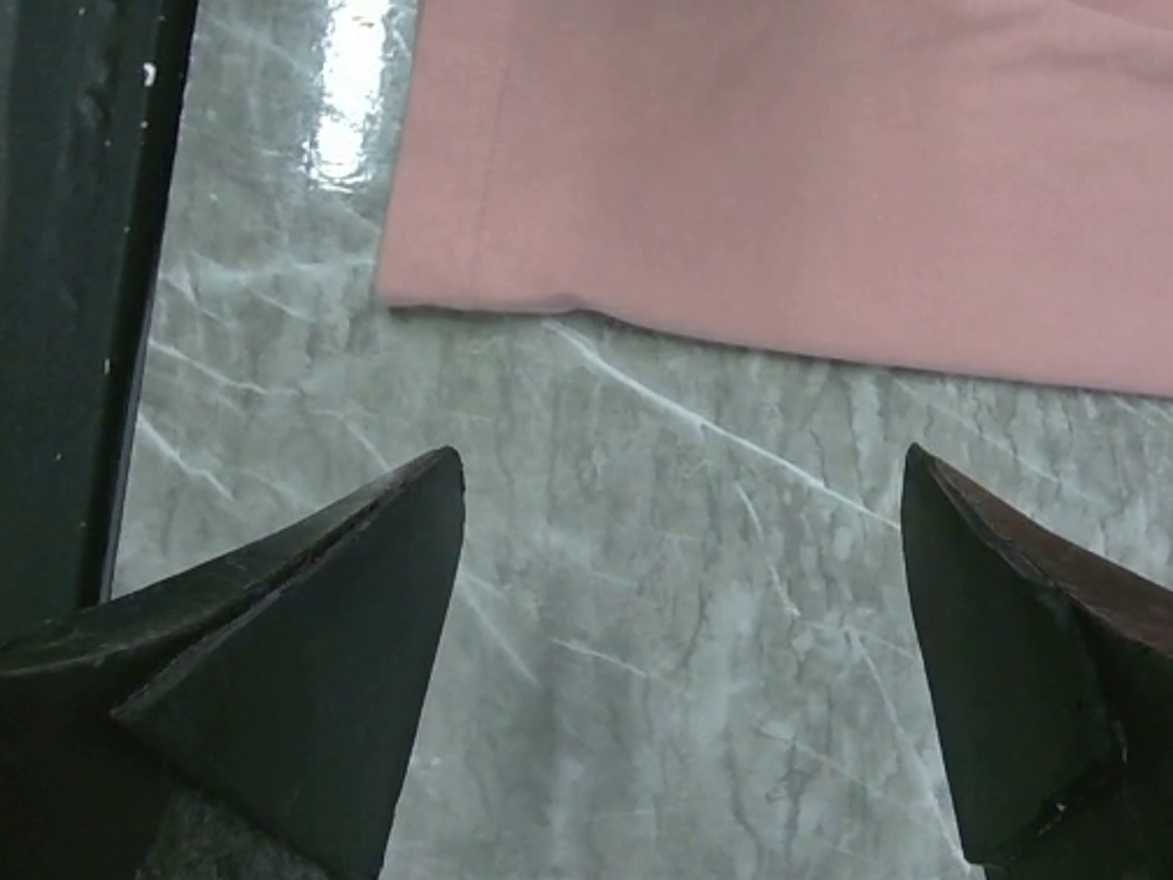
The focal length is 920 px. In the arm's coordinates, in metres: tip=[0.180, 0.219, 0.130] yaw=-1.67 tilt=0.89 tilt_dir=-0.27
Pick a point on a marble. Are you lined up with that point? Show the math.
Marble: at (678, 725)
Where the gripper would land if lowered straight down: (610, 420)
Error right in the image ≈ 0.020 m
Error up in the image ≈ -0.093 m
Image right, in the arm's axes = (cos(yaw), sin(yaw)) = (cos(-1.67), sin(-1.67)) = (-0.099, -0.995)
Image up, in the arm's axes = (-sin(yaw), cos(yaw)) = (0.995, -0.099)
Move = error right × image right + error up × image up = 0.020 × (-0.099, -0.995) + (-0.093) × (0.995, -0.099) = (-0.095, -0.011) m
Target = tip + move = (0.180, 0.219) + (-0.095, -0.011) = (0.085, 0.208) m
Length of the move = √((-0.095)² + (-0.011)²) = 0.096 m
Lined up (within 0.02 m)? 0.096 ≥ 0.02, so no
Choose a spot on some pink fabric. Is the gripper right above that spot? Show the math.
Pink fabric: at (808, 80)
Where the gripper would land if lowered straight down: (610, 420)
Error right in the image ≈ 0.059 m
Error up in the image ≈ 0.103 m
Image right, in the arm's axes = (cos(yaw), sin(yaw)) = (cos(-1.67), sin(-1.67)) = (-0.099, -0.995)
Image up, in the arm's axes = (-sin(yaw), cos(yaw)) = (0.995, -0.099)
Move = error right × image right + error up × image up = 0.059 × (-0.099, -0.995) + 0.103 × (0.995, -0.099) = (0.097, -0.069) m
Target = tip + move = (0.180, 0.219) + (0.097, -0.069) = (0.277, 0.150) m
Length of the move = √(0.097² + (-0.069)²) = 0.119 m
Lined up (within 0.02 m)? 0.119 ≥ 0.02, so no
